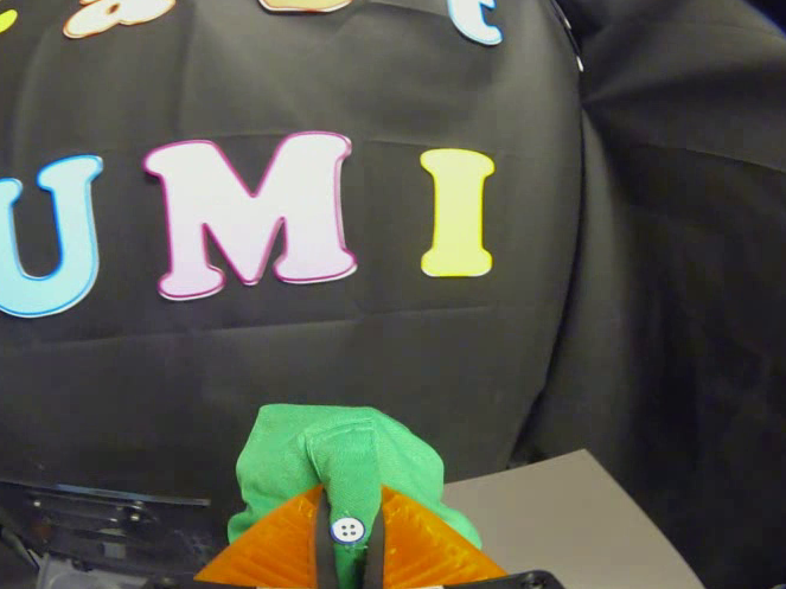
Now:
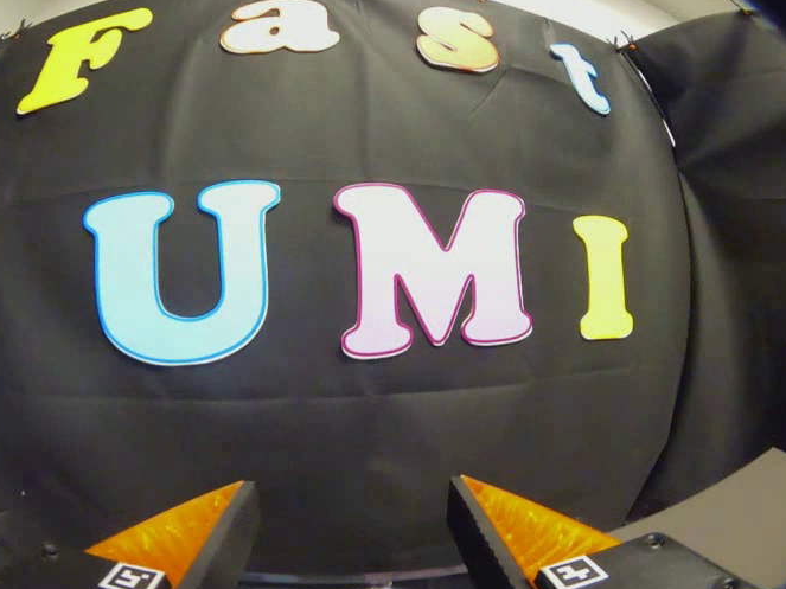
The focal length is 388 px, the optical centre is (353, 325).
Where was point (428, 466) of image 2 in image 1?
[254, 394]
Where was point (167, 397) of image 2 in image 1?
[39, 342]
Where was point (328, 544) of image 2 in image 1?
[184, 462]
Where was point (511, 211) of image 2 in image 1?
[333, 151]
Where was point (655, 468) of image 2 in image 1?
[531, 412]
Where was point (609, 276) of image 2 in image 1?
[464, 212]
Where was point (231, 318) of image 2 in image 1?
[72, 274]
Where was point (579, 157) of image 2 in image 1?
[442, 88]
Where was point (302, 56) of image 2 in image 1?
[134, 28]
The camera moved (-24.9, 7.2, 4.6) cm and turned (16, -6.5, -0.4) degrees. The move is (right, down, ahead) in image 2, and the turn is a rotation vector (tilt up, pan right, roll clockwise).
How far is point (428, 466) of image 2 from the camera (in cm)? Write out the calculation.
In image 1: (254, 394)
Lens distortion: too large to triangulate
Depth: about 64.5 cm
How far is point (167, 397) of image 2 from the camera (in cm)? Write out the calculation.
In image 1: (39, 342)
Lens distortion: too large to triangulate
Depth: about 55.4 cm
